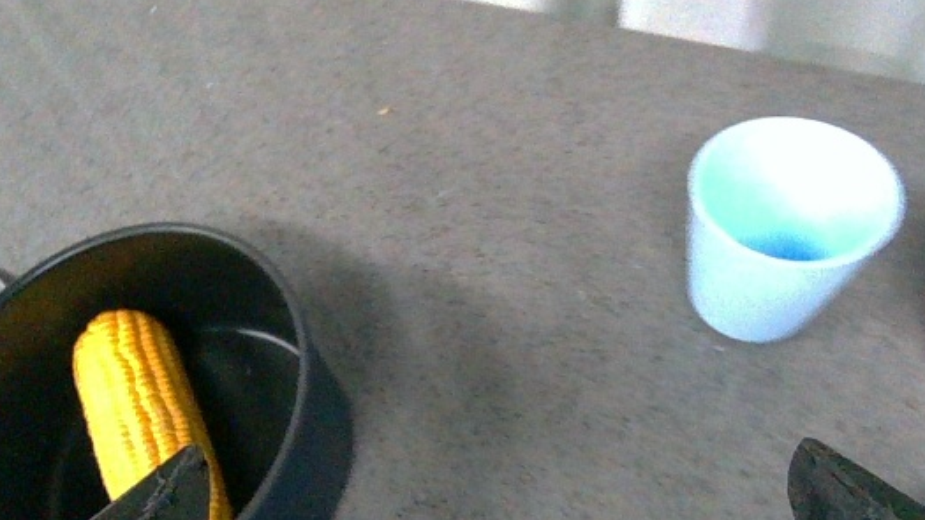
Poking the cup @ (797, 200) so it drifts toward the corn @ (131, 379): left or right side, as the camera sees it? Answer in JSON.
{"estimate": "right"}
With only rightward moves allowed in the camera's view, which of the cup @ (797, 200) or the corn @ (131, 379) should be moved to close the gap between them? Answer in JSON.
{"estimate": "the corn"}
